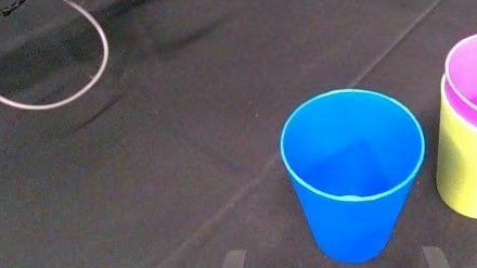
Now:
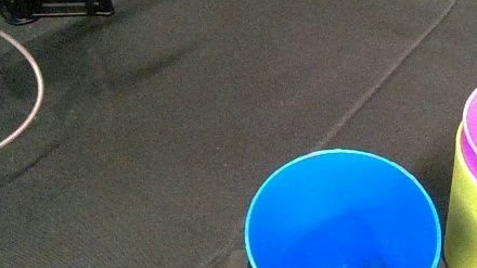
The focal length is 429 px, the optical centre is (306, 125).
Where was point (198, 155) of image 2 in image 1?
[234, 108]
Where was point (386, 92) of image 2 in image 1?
[393, 57]
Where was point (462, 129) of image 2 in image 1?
[445, 77]
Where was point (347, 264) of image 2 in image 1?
[355, 185]
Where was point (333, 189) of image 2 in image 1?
[344, 120]
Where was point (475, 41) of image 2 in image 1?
[475, 14]
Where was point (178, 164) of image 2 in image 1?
[217, 115]
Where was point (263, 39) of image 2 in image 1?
[287, 12]
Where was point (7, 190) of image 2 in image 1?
[78, 134]
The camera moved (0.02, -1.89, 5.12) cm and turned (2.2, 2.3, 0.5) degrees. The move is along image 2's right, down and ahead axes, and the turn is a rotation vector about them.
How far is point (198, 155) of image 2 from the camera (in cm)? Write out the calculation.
In image 1: (234, 108)
Lens distortion: small
With the camera's turn undone = (234, 108) rotated by (-2.2, -2.3, -0.5) degrees = (216, 125)
Shift in y = 125 - 155 = -30 px
Pixels from centre = 125 - 125 = 0 px
Depth = (focal length * move down - pixels from centre * move ahead) / shift = (429 * (-1.89) - 0 * 5.12) / (-30) = (-810.81 - 0) / (-30) = -810.81 / (-30) = 27.0 cm
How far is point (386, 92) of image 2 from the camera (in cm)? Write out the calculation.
In image 1: (393, 57)
Lens distortion: small
With the camera's turn undone = (393, 57) rotated by (-2.2, -2.3, -0.5) degrees = (374, 74)
Shift in y = 74 - 92 = -18 px
Pixels from centre = 74 - 125 = -51 px
Depth = (focal length * move down - pixels from centre * move ahead) / shift = (429 * (-1.89) - (-51) * 5.12) / (-18) = (-810.81 - (-261.12)) / (-18) = -549.69 / (-18) = 30.5 cm
